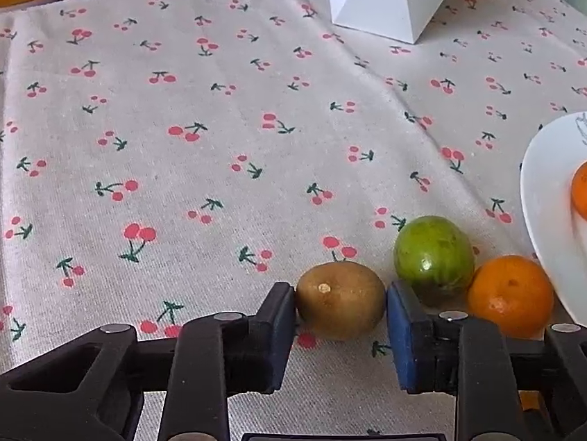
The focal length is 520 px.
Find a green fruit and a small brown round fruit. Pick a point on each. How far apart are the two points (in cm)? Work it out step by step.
Green fruit: pixel (434, 258), depth ≈ 17.8 cm
Small brown round fruit: pixel (342, 298), depth ≈ 15.2 cm
Gap across the image ≈ 3.3 cm
Depth gap = 17.8 − 15.2 = 2.6 cm
Distance = √(gap across the image² + depth gap²) = √(3.3² + 2.6²) = 4.2 cm
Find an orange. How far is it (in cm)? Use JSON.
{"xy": [511, 292], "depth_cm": 17.4}
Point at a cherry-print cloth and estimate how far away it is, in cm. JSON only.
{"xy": [141, 157], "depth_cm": 21.3}
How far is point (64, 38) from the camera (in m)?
0.263
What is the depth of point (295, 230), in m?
0.204
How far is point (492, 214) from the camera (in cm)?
23.3
